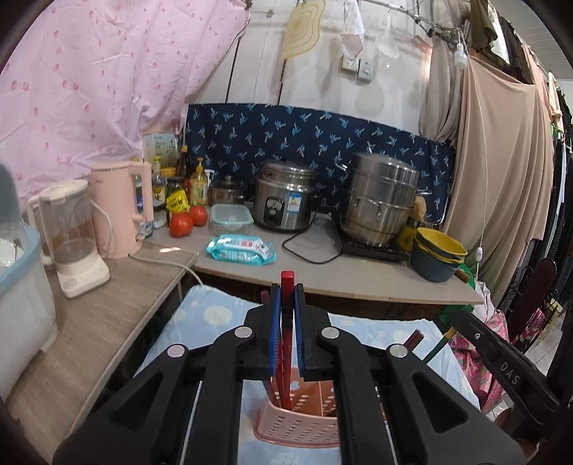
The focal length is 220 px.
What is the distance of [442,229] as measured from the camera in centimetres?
95.9

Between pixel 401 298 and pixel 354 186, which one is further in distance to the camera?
pixel 354 186

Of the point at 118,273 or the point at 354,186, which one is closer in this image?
the point at 118,273

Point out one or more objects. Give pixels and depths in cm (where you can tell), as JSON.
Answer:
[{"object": "pink perforated utensil basket", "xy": [297, 425]}, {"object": "rice cooker", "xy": [284, 200], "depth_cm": 80.0}, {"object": "red chopstick", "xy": [286, 286], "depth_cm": 11.2}, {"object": "kettle", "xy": [121, 207], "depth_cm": 43.3}, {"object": "counter", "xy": [322, 271], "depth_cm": 65.4}]

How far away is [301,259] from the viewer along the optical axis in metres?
0.702

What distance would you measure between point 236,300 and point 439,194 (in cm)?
106.0

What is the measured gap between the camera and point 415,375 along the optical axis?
0.155ft

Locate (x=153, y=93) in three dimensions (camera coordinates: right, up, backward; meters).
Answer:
(-0.554, 0.574, -0.656)

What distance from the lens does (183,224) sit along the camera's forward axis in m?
0.685

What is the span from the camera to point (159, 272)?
46.1 cm

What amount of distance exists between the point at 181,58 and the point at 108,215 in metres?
0.748

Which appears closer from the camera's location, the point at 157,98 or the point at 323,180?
the point at 157,98

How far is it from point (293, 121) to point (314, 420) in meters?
1.065

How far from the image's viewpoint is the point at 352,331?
18.30 inches

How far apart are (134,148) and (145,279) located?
60.0 cm

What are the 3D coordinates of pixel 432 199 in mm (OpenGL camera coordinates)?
(740, 168, -942)

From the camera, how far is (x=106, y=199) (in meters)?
0.393

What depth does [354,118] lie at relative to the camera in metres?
0.920
